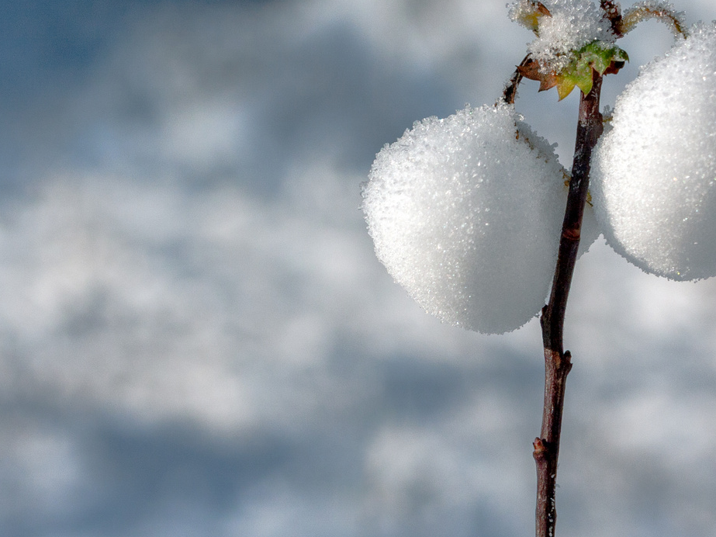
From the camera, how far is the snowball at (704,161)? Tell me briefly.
The camera is 0.161 metres from the snowball at (704,161).
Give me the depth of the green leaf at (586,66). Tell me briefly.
Roughly 0.170 metres.
